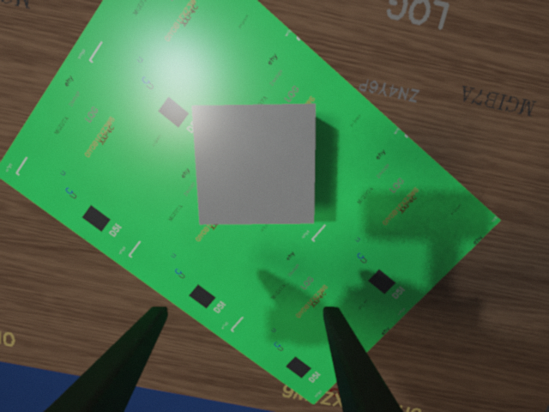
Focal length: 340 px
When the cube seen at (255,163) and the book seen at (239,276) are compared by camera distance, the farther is the book.
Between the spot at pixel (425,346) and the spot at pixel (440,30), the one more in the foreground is the spot at pixel (440,30).
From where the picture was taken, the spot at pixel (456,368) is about 10.3 in away.
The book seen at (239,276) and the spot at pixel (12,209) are 6.8 in apart.
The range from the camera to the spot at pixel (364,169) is 7.6 in.
